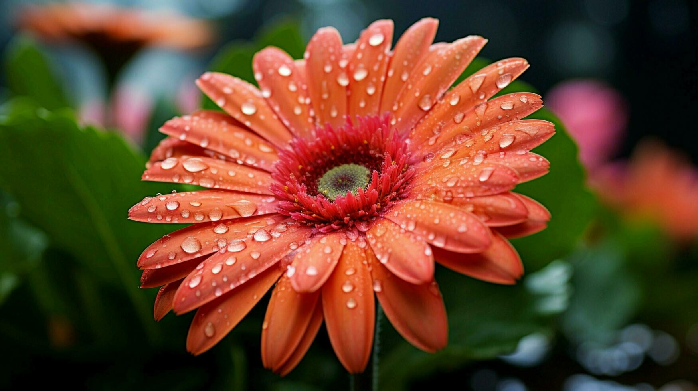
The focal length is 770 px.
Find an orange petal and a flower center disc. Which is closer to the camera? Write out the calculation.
Orange petal: at (201, 206), depth ≈ 17.2 cm
Flower center disc: at (343, 181), depth ≈ 20.4 cm
Comparison: 17.2 < 20.4
Closer to the camera: orange petal
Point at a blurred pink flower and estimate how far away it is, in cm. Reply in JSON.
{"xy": [590, 117], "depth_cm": 38.1}
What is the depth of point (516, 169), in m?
0.15
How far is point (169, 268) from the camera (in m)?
0.16
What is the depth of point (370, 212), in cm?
17.8
